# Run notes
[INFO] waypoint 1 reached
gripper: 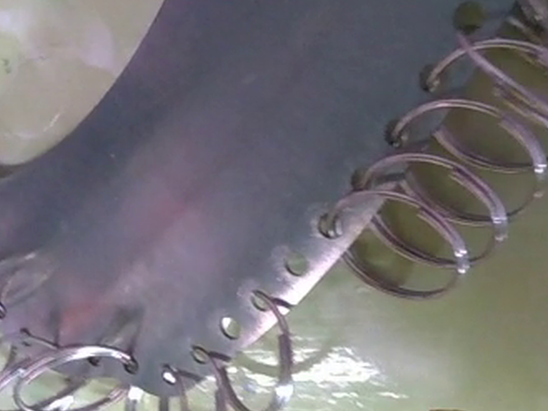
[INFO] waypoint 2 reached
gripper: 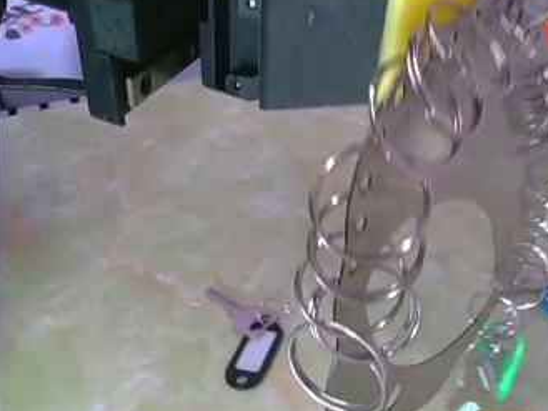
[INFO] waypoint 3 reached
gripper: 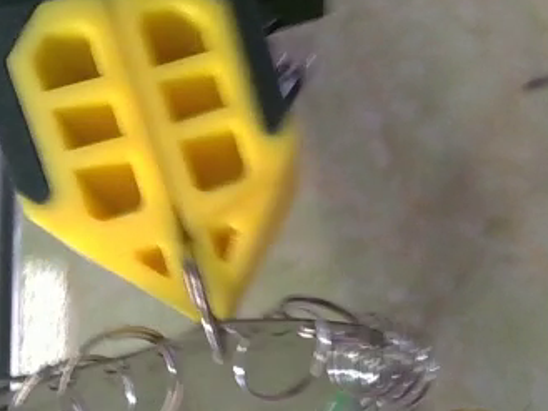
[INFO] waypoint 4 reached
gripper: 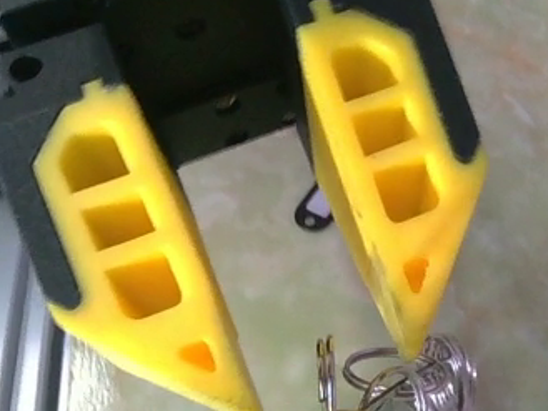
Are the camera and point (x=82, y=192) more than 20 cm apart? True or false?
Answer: false
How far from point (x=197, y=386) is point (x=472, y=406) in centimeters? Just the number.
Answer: 22.7
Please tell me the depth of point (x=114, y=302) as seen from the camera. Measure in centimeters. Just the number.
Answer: 11.1
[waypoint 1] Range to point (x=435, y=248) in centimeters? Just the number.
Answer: 10.6
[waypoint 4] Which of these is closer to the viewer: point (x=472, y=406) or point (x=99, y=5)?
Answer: point (x=99, y=5)
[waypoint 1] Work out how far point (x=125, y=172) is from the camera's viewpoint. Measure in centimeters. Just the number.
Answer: 12.6
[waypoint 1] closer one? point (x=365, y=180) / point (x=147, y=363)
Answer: point (x=365, y=180)
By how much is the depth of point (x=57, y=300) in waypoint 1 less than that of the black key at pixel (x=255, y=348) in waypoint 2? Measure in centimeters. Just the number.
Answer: 22.8
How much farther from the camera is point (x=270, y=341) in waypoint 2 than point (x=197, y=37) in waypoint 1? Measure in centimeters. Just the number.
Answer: 25.6
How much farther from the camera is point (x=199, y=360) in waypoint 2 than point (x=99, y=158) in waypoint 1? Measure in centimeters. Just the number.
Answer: 23.9
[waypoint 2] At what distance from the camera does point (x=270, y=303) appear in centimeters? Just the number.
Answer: 39.6
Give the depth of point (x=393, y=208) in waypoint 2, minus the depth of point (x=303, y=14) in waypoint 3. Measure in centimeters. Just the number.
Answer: -4.5
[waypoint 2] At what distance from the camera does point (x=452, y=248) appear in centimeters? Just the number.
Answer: 42.4
